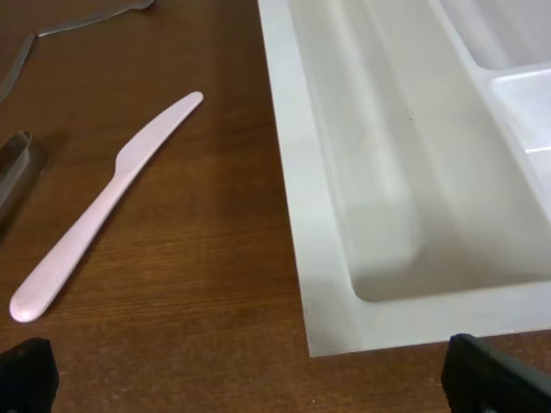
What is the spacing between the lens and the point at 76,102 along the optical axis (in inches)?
11.49

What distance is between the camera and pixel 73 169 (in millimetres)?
257

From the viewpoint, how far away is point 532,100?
0.20 metres

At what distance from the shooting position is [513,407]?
7.3 cm

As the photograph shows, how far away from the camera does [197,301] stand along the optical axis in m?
0.20

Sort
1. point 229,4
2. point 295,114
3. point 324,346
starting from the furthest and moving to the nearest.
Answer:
point 229,4 → point 295,114 → point 324,346

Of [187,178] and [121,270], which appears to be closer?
[121,270]

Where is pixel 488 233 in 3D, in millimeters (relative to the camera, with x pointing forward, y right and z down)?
(192, 97, 12)

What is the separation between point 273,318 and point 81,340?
0.10 meters

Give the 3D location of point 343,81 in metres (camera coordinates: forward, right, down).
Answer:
(0.268, 0.043, -0.081)

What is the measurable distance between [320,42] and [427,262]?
0.573 feet

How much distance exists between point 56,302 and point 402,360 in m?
0.17

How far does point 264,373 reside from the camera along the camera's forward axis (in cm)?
18.1

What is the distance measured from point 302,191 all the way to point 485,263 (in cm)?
9.1

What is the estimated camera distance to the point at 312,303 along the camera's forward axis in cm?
15.3

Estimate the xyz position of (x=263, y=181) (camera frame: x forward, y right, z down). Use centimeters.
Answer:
(23.5, -0.7, -1.4)

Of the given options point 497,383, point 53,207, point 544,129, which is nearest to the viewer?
point 497,383

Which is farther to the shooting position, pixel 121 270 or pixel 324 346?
pixel 121 270

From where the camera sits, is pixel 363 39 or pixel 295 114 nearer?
pixel 295 114

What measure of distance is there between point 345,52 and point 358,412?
22.1cm

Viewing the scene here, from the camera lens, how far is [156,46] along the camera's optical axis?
316 mm

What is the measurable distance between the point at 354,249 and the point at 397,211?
3.1cm

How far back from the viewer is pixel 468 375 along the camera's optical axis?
88 millimetres
